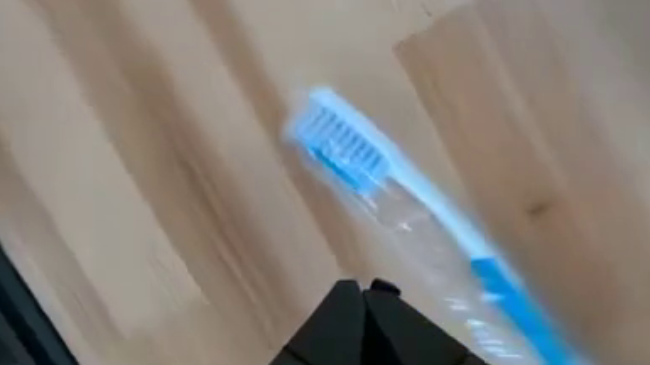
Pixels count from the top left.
the blue toothbrush seen at (x=529, y=320) depth from viewpoint:
159 millimetres
camera-to-spot at pixel (x=598, y=53) distance:
144 millimetres
more remote of the spot at pixel (x=345, y=294) and the spot at pixel (x=68, y=27):
the spot at pixel (x=68, y=27)
the spot at pixel (x=546, y=212) z distance from camera:
153 millimetres
the spot at pixel (x=402, y=154) camera range:
155 millimetres
the spot at pixel (x=232, y=232) camera distance:
166 millimetres
